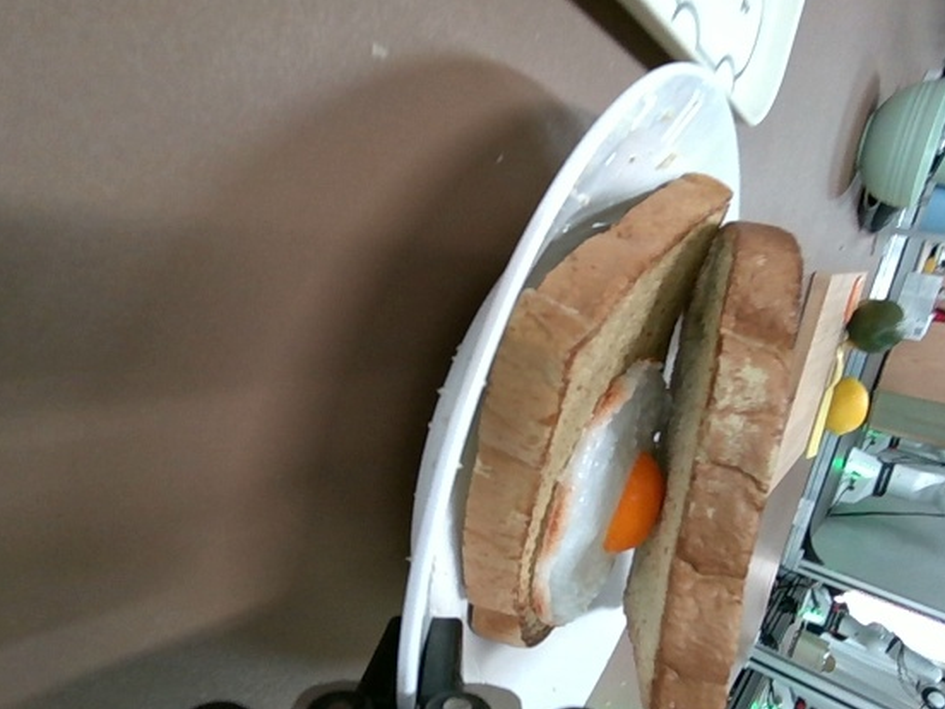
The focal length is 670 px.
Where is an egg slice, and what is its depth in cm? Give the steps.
Pixel: (576, 564)
Edge pixels: (552, 624), (640, 361)
Span in pixels = sqrt((640 - 552)**2 + (624 - 361)**2) = 277 px
Physical span ~ 7.3 cm
Depth = focal length * physical span / span in pixels = 670 * 7.3 / 277 = 17.7 cm
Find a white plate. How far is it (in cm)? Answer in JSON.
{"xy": [666, 127], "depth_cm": 17.0}
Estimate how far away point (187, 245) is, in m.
0.108
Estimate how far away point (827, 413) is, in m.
0.958
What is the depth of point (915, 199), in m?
0.653
